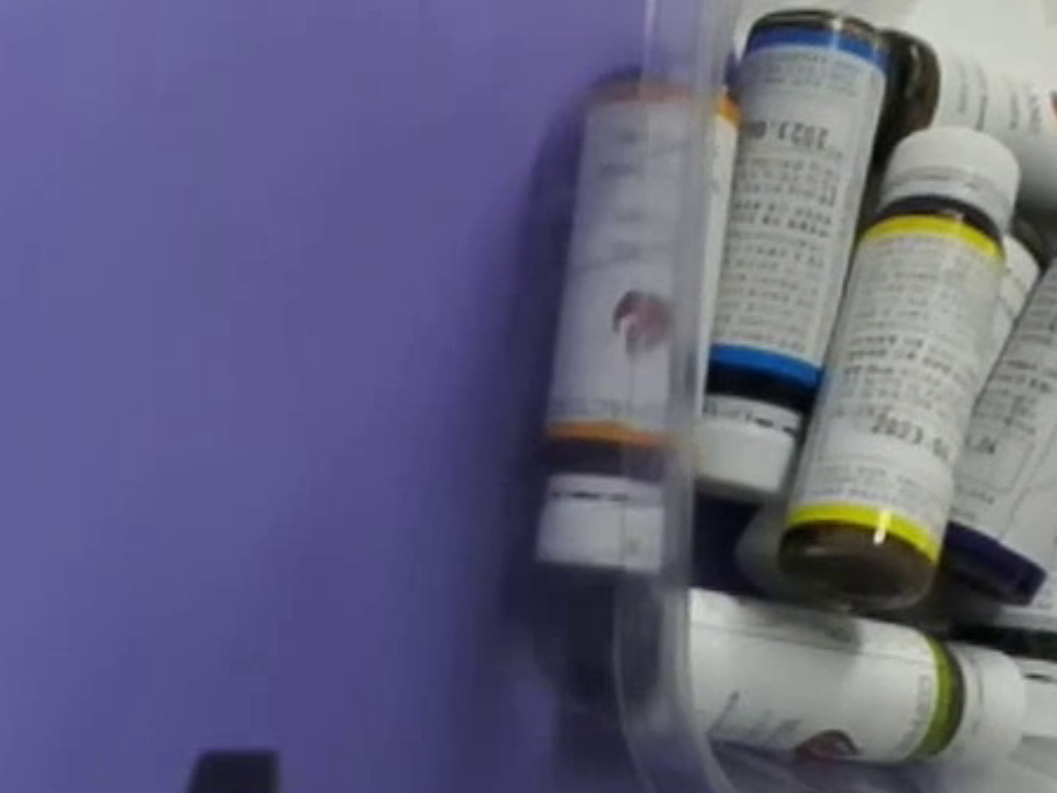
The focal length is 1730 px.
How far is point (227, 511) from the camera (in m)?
0.255
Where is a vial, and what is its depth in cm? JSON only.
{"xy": [916, 340], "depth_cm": 26.8}
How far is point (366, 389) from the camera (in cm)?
26.5
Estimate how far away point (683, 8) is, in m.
0.285
